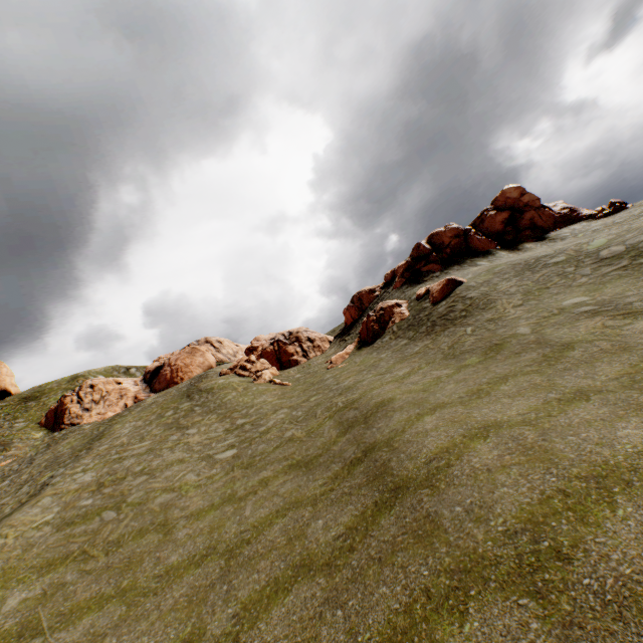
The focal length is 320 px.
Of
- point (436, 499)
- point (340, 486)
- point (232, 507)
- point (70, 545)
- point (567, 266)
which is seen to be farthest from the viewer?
point (567, 266)

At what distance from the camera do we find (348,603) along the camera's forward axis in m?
6.18

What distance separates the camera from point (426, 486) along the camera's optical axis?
7.78 meters

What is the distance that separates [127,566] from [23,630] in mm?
2842

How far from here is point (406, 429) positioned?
11.1 meters

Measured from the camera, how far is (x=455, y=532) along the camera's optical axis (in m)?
6.18

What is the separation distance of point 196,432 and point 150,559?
12.9 meters

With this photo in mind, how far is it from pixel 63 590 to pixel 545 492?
50.6ft

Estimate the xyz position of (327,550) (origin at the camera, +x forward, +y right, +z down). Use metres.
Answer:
(7.91, 0.14, 5.63)

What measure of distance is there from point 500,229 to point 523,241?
5993mm

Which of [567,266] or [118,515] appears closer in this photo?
[118,515]

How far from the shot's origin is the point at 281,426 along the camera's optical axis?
19.8 m

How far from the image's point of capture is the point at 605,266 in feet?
59.7

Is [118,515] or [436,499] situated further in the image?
[118,515]

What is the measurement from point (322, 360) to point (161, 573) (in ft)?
95.5

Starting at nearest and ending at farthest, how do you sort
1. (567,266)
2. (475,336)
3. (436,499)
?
(436,499) → (475,336) → (567,266)

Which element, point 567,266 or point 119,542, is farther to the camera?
point 567,266

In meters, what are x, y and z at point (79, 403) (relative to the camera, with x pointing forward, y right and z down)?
(44.16, -33.19, 11.25)

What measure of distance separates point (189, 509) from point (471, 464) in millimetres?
12228

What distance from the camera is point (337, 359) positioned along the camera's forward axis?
105 ft

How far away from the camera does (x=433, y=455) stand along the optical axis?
873 cm

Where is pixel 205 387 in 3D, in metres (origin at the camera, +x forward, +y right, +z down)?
(33.78, -12.19, 6.91)

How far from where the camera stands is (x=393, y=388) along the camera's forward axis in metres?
16.5
